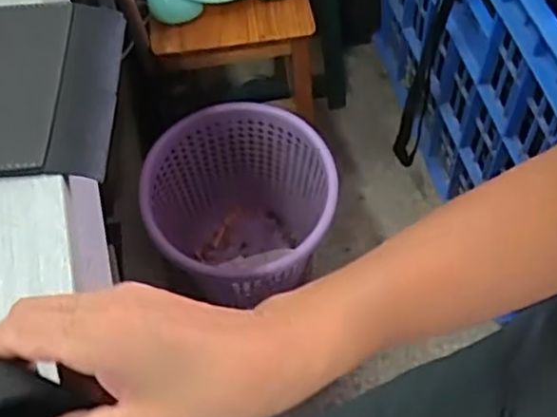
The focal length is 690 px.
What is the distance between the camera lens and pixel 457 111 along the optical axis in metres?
0.99

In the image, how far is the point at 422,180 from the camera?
1289 mm

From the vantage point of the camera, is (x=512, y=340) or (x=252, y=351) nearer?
(x=252, y=351)

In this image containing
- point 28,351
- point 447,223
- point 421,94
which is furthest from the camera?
point 421,94

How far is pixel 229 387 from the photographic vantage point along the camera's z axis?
1.011 ft

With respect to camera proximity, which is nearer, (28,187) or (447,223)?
(447,223)

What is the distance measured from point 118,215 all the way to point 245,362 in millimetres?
730

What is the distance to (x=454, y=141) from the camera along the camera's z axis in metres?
1.03

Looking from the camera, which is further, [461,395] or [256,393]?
[461,395]

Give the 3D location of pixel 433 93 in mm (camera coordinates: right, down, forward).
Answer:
(250, -187, 1093)

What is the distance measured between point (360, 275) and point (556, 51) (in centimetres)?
45.2

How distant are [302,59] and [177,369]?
2.374 feet

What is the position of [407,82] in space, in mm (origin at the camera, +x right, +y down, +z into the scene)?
(222, -220, 1171)

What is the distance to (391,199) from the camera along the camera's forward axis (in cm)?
131.5

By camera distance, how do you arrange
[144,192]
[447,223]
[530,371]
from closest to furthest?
[447,223]
[530,371]
[144,192]

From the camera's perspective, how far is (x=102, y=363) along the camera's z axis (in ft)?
0.97

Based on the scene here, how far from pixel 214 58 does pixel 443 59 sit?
0.35 meters

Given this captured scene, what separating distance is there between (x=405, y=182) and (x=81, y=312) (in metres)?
1.04

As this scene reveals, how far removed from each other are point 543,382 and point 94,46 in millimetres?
379

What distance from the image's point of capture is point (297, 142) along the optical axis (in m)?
1.01

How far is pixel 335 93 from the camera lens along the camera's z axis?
1343 mm

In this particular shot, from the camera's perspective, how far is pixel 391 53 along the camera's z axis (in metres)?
1.28

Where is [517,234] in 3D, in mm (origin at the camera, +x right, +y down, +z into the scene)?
(128, 13, 371)
